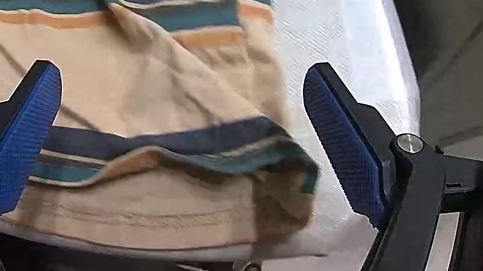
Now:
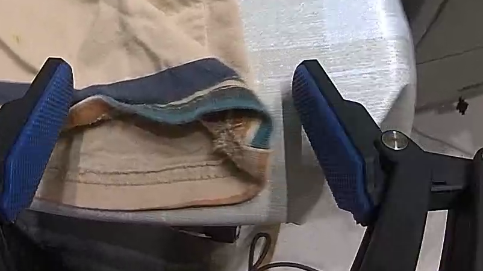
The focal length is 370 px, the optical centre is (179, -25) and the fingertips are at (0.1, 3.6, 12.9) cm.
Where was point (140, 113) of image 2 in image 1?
[193, 163]
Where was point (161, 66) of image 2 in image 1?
[213, 121]
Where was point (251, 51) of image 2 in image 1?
[291, 108]
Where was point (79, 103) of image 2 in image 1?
[131, 152]
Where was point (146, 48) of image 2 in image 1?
[198, 104]
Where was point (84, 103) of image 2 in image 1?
[136, 153]
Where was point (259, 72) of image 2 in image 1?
[298, 127]
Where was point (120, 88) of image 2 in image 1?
[170, 139]
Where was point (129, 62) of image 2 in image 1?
[179, 115]
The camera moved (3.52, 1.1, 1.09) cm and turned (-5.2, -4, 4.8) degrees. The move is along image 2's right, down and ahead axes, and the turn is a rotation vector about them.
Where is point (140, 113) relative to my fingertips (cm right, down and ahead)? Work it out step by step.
In image 1: (193, 163)
Lens distortion: large, but it has little effect on this depth
Corrected for the turn = (193, 163) rotated by (5.2, 4, -4.8) degrees = (232, 121)
Parallax in x = 232 - 140 = 92 px
Pixels from centre = 232 - 179 = 53 px
Depth = (focal length * move right - pixels from centre * move ahead) / parallax = (370 * 3.52 - 53 * 1.09) / 92 = (1302.4 - 57.77) / 92 = 1244.63 / 92 = 13.5 cm
Right of the camera: about -1.5 cm
Down from the camera: about 5.3 cm
From the fingertips = (right, down, depth) - fingertips = (-1.5, 5.3, 13.5) - (0.1, 3.6, 12.9) = (-1.6, 1.7, 0.6) cm
Between the fingers? maybe
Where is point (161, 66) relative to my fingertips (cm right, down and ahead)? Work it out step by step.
In image 1: (213, 121)
Lens distortion: small
Corrected for the turn = (213, 121) rotated by (5.2, 4, -4.8) degrees = (248, 80)
Parallax in x = 248 - 161 = 87 px
Pixels from centre = 248 - 179 = 69 px
Depth = (focal length * move right - pixels from centre * move ahead) / parallax = (370 * 3.52 - 69 * 1.09) / 87 = (1302.4 - 75.21) / 87 = 1227.19 / 87 = 14.1 cm
Right of the camera = (x - centre x) * depth / focal length = (161 - 179) * 14.1 / 370 = -0.7 cm
Down from the camera = (y - centre y) * depth / focal length = (66 - (-25)) * 14.1 / 370 = 3.5 cm
From the fingertips = (right, down, depth) - fingertips = (-0.7, 3.5, 14.1) - (0.1, 3.6, 12.9) = (-0.8, -0.1, 1.2) cm
Between the fingers? maybe
